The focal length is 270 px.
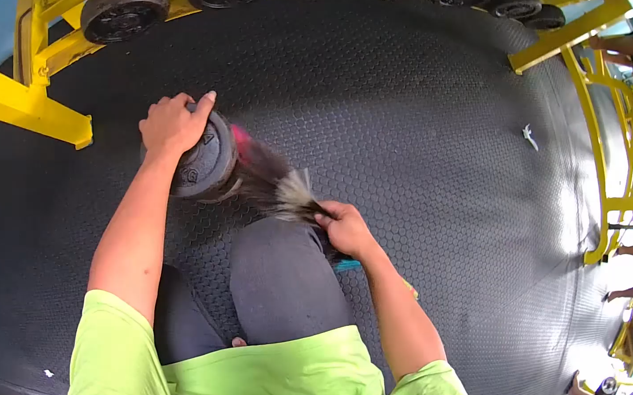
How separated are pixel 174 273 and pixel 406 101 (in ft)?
2.326

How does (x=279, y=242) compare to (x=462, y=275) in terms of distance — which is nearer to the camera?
(x=279, y=242)

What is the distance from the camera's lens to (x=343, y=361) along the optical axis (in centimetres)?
30.8

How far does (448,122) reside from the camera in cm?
74.0

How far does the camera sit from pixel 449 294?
71.5cm

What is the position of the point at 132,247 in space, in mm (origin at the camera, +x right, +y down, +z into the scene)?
(-191, 52, 235)

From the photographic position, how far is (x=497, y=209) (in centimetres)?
77.0

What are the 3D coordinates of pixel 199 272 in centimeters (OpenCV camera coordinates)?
(-27.1, 17.6, 58.1)

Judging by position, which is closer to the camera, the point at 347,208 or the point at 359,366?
the point at 359,366

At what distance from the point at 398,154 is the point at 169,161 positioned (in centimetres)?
55.4

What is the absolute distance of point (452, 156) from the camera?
732mm

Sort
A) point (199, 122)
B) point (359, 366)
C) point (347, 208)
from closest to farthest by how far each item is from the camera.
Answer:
point (359, 366), point (199, 122), point (347, 208)

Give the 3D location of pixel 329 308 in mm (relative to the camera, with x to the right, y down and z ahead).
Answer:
(19, 141, 330)

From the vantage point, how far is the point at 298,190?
17.25 inches

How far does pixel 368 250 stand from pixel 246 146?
0.267 meters

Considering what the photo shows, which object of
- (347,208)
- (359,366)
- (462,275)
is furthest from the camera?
(462,275)

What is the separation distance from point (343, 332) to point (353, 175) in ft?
1.330

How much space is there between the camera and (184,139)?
0.344 meters

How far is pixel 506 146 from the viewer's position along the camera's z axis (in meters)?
0.797

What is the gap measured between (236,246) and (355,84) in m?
0.535

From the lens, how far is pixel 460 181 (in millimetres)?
737

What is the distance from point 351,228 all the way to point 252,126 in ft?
1.203

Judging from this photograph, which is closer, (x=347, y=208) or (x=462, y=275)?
(x=347, y=208)
